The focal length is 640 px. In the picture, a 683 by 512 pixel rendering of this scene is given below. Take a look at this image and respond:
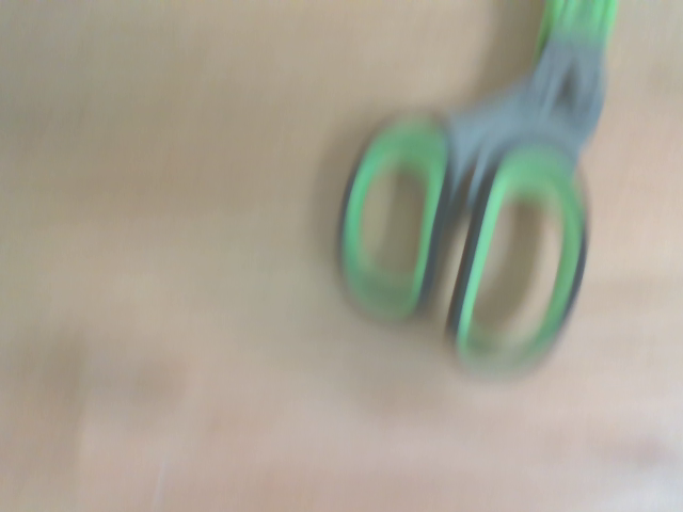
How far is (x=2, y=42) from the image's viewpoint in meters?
0.227

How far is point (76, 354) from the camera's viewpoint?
0.232 m

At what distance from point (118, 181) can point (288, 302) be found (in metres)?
0.074

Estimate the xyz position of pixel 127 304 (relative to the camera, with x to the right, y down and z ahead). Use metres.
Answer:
(-0.076, 0.017, 0.231)

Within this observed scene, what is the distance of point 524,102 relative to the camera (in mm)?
220

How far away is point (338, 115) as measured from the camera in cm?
23.1

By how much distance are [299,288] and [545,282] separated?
8.9 cm

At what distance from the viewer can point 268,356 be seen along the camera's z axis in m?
0.233

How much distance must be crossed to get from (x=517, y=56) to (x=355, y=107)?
5.9 cm

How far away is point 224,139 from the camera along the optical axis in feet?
0.755

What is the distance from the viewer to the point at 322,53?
22.9 centimetres

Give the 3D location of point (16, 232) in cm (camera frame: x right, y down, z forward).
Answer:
(-11.4, -0.9, 23.0)

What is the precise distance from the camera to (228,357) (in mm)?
232

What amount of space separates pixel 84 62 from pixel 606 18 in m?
0.180

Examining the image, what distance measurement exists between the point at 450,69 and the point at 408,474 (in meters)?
0.146

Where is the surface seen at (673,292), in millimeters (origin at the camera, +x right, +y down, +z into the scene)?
(118, 13, 232)

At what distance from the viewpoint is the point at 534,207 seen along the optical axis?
0.770 ft

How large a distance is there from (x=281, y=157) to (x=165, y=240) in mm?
51
